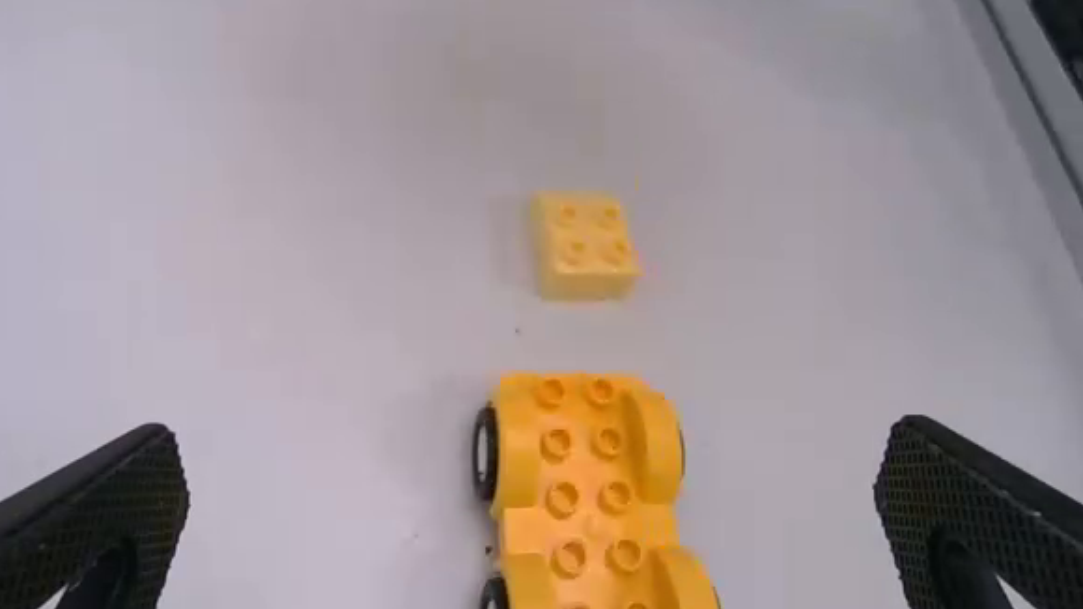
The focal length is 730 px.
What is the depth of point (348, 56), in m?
0.335
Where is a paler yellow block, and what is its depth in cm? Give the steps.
Location: (587, 260)
Opposite edges: (586, 195), (586, 299)
Apparent size = 299 - 195 = 104 px
Physical size ≈ 4.1 cm
Distance = focal length × physical size / apparent size = 730 × 4.1 / 104 = 28.8 cm
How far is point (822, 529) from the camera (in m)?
0.242
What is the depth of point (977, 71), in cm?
45.4
